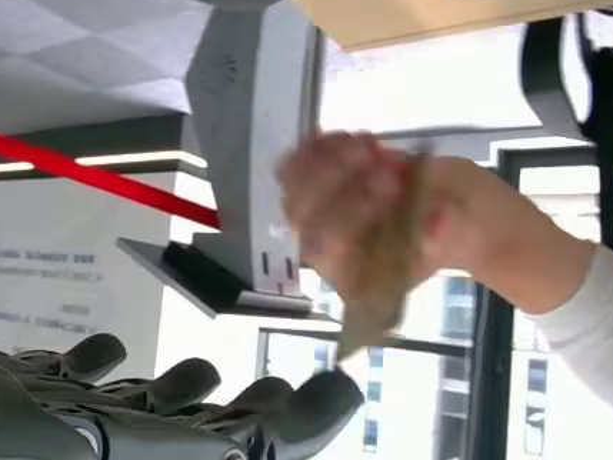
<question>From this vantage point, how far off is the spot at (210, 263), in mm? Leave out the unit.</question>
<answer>1243</answer>
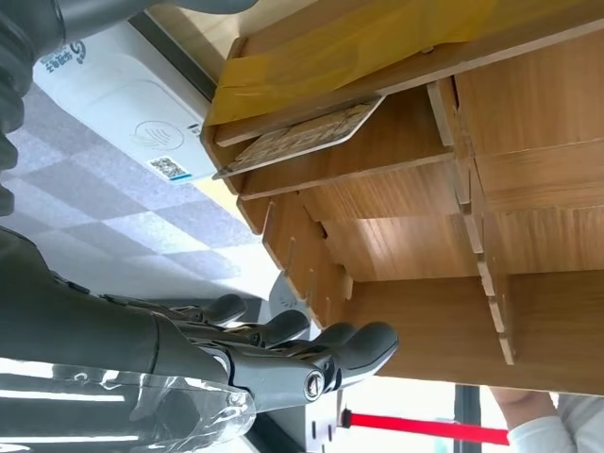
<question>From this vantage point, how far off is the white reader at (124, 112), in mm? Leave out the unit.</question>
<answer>220</answer>
